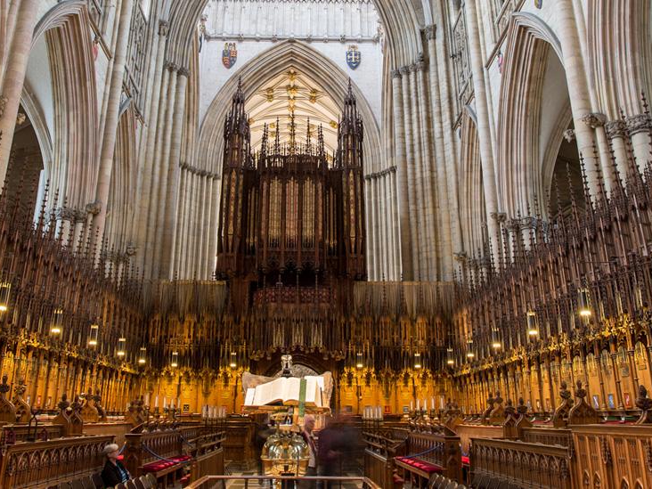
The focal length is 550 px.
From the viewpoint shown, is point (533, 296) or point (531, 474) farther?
point (533, 296)

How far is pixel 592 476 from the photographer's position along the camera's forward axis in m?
5.37

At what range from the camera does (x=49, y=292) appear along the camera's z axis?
1232 centimetres

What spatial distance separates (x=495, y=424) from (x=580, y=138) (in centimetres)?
662

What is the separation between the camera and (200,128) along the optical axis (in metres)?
32.7

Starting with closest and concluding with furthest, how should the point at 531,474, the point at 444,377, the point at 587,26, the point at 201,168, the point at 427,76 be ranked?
the point at 531,474 → the point at 587,26 → the point at 444,377 → the point at 427,76 → the point at 201,168

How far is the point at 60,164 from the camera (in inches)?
671

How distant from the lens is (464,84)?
21958 mm

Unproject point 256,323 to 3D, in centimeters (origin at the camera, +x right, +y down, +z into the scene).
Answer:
(-238, 270, 1857)

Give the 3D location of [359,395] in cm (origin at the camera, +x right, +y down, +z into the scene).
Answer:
(111, 505, 1833)

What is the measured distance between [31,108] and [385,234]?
62.4 ft

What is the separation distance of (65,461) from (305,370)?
12.7m

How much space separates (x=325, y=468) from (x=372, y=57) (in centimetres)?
3267

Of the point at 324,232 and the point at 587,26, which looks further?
the point at 324,232

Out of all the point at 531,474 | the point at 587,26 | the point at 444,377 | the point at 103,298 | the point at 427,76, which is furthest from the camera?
the point at 427,76

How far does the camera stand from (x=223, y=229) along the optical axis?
68.0 ft

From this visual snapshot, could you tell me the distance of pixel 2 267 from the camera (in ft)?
33.7

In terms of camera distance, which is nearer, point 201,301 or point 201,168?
point 201,301

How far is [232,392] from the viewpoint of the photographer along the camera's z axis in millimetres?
18204

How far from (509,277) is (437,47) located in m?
13.4

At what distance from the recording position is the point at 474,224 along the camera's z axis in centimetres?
2192

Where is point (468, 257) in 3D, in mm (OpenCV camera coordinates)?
(5515, 518, 21396)

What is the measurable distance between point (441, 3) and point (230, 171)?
1203 centimetres
